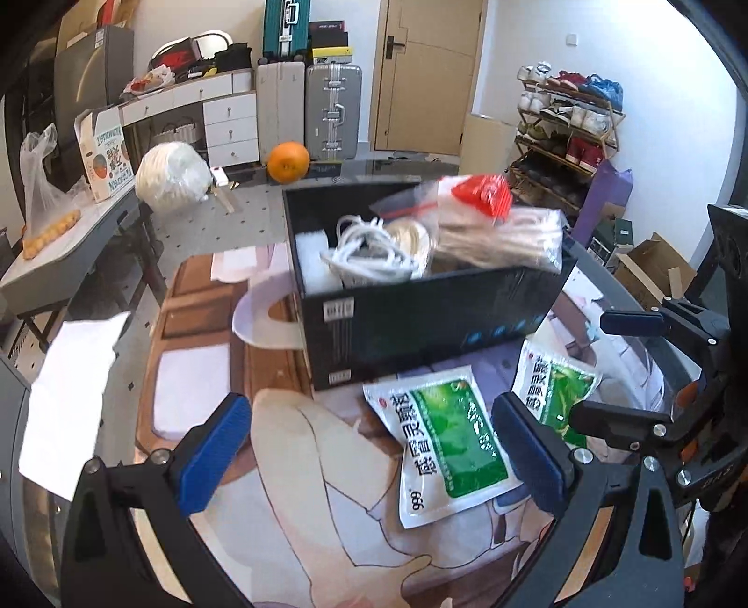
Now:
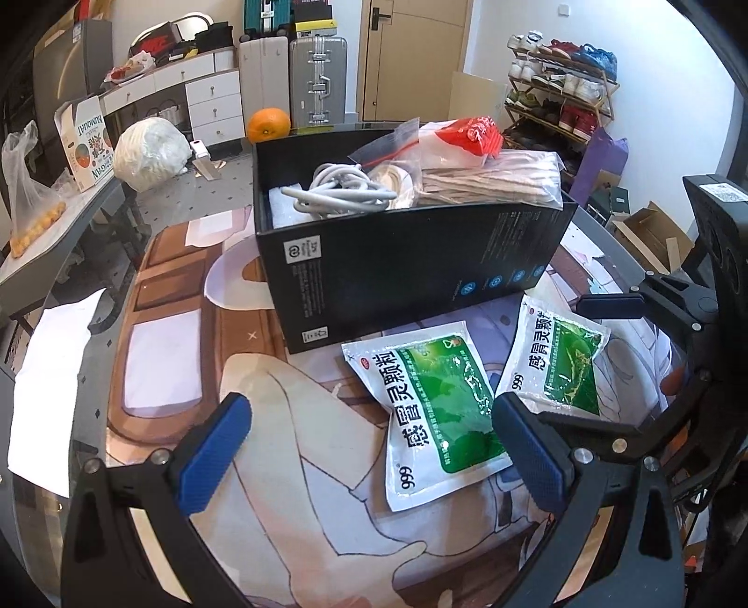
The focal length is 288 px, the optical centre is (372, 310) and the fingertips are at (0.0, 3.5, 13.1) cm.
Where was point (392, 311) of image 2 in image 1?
[407, 356]
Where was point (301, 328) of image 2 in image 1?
[328, 370]
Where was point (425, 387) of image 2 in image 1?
[434, 424]
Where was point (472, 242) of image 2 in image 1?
[480, 300]
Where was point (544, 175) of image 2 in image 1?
[547, 237]
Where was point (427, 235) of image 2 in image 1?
[442, 296]
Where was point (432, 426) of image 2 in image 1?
[439, 458]
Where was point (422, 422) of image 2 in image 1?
[431, 454]
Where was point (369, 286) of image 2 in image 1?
[390, 338]
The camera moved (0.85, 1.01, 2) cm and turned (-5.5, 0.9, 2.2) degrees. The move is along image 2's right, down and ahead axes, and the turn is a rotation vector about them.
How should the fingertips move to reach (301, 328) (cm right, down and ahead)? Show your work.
In image 1: (328, 370)
Lens distortion: small
With the camera's turn undone = (328, 370) rotated by (5.5, -0.9, -2.2) degrees = (326, 343)
Shift in x = 326 - 301 = 25 px
Pixels from centre = 326 - 372 = -46 px
Depth = (focal length * move right - pixels from centre * move ahead) / shift = (288 * 0.85 - (-46) * 2) / 25 = (244.8 - (-92)) / 25 = 336.8 / 25 = 13.5 cm
Right of the camera = (x - centre x) * depth / focal length = (301 - 372) * 13.5 / 288 = -3.3 cm
Down from the camera = (y - centre y) * depth / focal length = (328 - 310) * 13.5 / 288 = 0.8 cm
From the fingertips = (right, down, depth) - fingertips = (-3.3, 0.8, 13.5) - (0.0, 3.5, 13.1) = (-3.3, -2.7, 0.4) cm
Would closing now pinch that exact spot? no
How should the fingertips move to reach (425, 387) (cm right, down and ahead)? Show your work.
In image 1: (434, 424)
Lens distortion: small
With the camera's turn undone = (434, 424) rotated by (5.5, -0.9, -2.2) degrees = (431, 391)
Shift in x = 431 - 425 = 6 px, too small to triangulate
Depth by eye ~ 12.5 cm
Right of the camera ~ 2.4 cm
Down from the camera ~ 3.5 cm
From the fingertips = (right, down, depth) - fingertips = (2.4, 3.5, 12.5) - (0.0, 3.5, 13.1) = (2.4, 0.0, -0.6) cm
Would closing now pinch that exact spot? maybe
